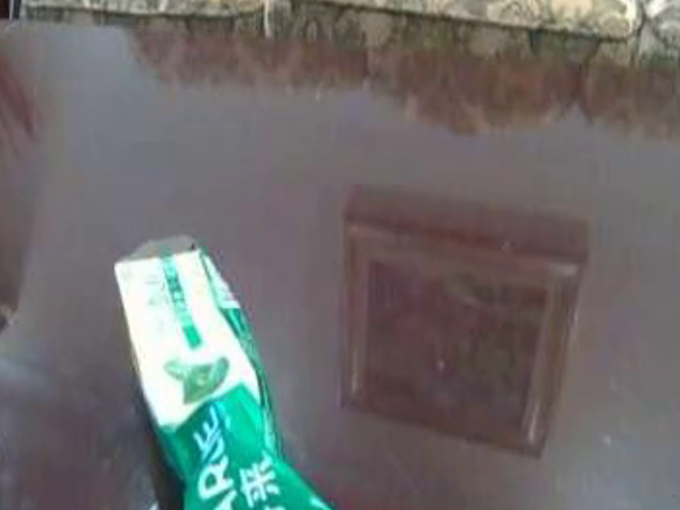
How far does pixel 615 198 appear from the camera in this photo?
1.623ft

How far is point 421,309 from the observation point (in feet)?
1.288

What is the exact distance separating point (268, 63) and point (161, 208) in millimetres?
270

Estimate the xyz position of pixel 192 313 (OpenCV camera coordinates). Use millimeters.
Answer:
(-71, 21, 298)

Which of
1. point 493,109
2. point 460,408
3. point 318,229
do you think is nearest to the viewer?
point 460,408

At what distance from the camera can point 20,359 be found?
1.140ft

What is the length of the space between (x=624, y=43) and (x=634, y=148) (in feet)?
1.628

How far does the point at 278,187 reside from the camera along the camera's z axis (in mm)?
504

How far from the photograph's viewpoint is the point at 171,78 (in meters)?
0.677

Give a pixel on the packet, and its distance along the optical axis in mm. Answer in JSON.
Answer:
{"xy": [225, 464], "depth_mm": 232}

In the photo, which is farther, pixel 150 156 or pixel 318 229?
pixel 150 156

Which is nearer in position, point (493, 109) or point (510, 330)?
point (510, 330)

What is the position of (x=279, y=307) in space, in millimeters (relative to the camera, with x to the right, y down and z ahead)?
(-38, 24, 390)

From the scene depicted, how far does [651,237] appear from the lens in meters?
0.458

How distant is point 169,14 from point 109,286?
2.708ft

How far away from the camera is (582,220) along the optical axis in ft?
1.552

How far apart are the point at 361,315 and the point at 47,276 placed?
0.214m

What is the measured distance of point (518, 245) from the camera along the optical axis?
44.7cm
